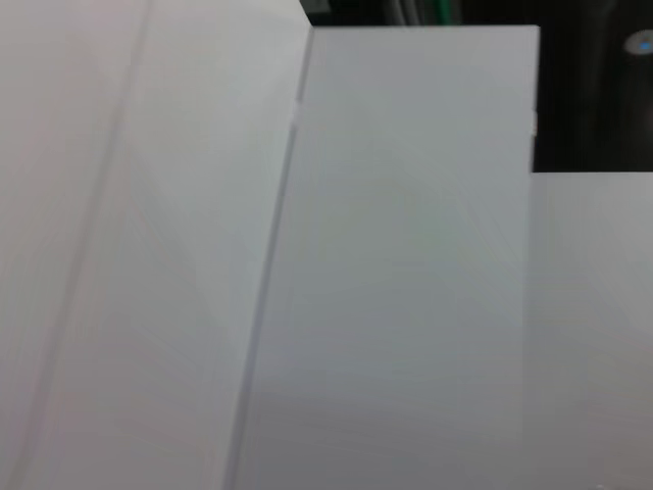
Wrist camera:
How far away does pixel 251,316 sit from the point where this was shot? Reply in plain English.
The camera is separated from pixel 251,316 by 90.2 centimeters.
How far away does pixel 95,190 sit from the point where this was shot? Reply in plain English.
The camera is separated from pixel 95,190 by 59.1 centimeters.
How far away does pixel 487,242 sit from the point where this was shot? Reply in plain English.
The camera is separated from pixel 487,242 by 91.4 centimeters.
